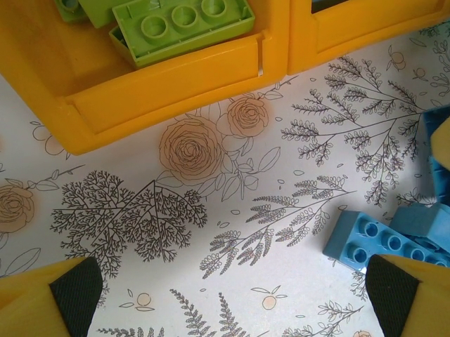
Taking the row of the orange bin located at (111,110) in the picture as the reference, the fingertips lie below it.
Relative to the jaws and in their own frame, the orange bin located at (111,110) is 5.6 centimeters left, 4.1 centimeters up and 5.6 centimeters forward.
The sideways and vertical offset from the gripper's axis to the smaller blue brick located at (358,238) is 7.4 centimeters right and 3.3 centimeters down.
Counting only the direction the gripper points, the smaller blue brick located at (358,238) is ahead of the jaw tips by 5.4 centimeters.
